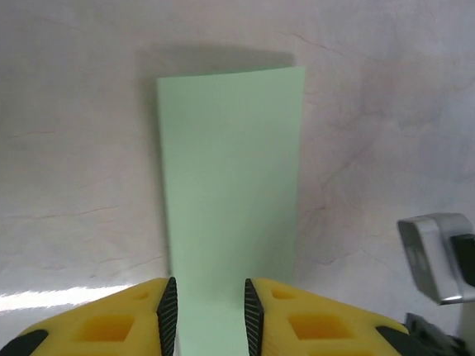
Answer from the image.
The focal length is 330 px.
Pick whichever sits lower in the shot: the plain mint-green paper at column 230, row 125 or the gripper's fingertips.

In the shot, the gripper's fingertips appear lower than the plain mint-green paper at column 230, row 125.

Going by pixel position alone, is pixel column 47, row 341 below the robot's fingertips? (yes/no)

Yes.

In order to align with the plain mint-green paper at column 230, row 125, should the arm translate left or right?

Looks like right.

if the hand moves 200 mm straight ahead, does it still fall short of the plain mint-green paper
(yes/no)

no

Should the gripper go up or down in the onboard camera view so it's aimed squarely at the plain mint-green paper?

Direction: up.

